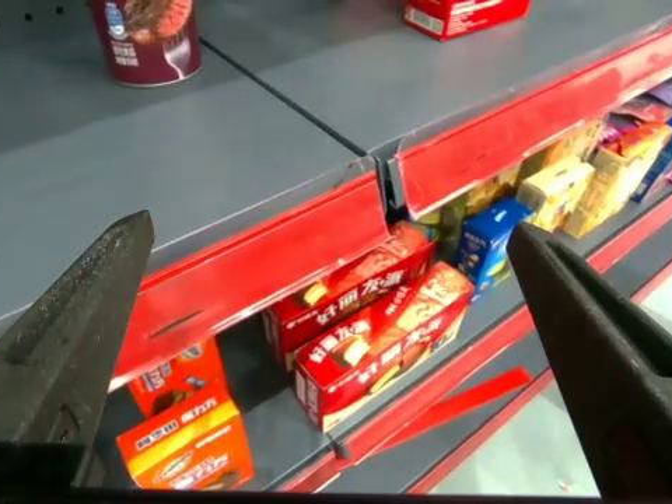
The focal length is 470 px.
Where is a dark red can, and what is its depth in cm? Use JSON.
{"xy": [146, 27], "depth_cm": 28.4}
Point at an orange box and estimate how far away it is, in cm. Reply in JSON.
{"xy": [184, 375], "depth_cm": 50.1}
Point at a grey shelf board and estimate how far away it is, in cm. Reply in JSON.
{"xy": [9, 151], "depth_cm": 27.2}
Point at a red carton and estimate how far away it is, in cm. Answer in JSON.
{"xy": [364, 354], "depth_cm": 50.7}
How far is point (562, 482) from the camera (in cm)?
99.6
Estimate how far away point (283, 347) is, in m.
0.578
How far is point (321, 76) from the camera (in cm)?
30.2
